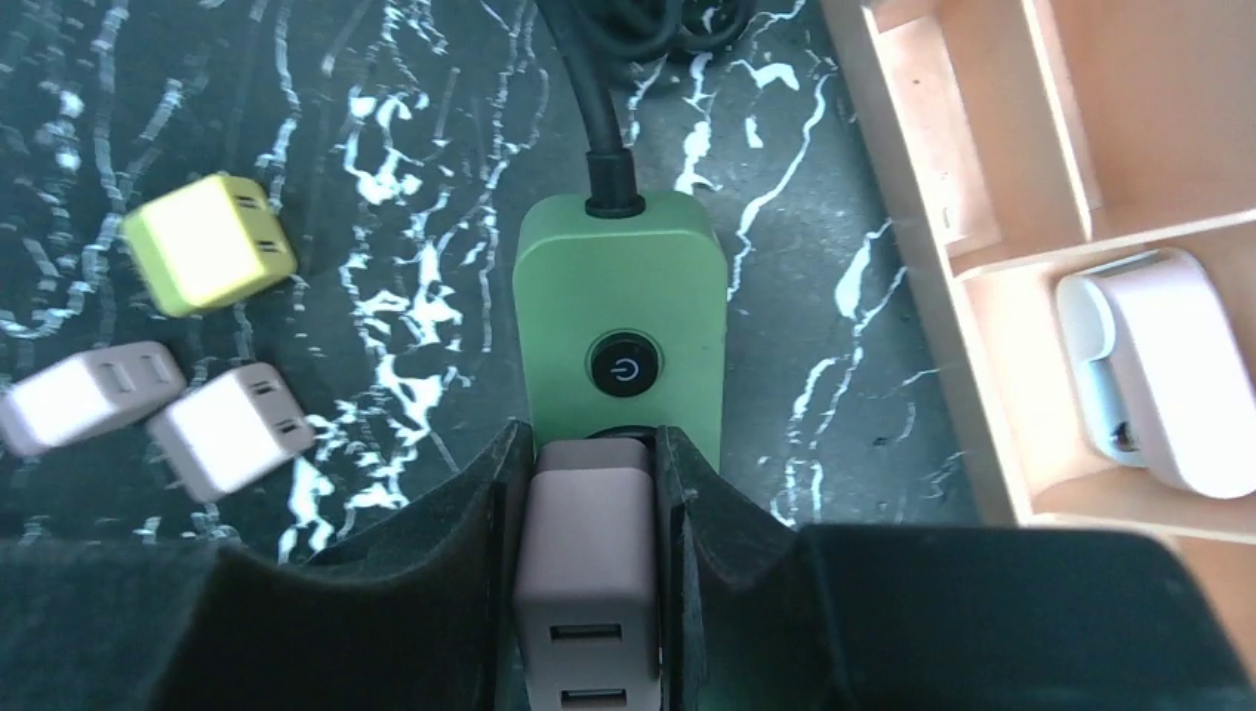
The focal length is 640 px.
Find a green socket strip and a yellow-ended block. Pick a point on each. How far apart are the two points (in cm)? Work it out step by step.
Green socket strip: pixel (621, 280), depth ≈ 13.3 cm
Yellow-ended block: pixel (211, 252), depth ≈ 23.3 cm
Difference across the image ≈ 15.4 cm
Depth difference = 23.3 - 13.3 = 10.0 cm
Straight-line distance = √(difference across the image² + depth difference²) = √(15.4² + 10.0²) = 18.4 cm
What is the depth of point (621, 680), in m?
0.11
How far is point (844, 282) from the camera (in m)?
0.23
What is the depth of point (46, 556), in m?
0.03
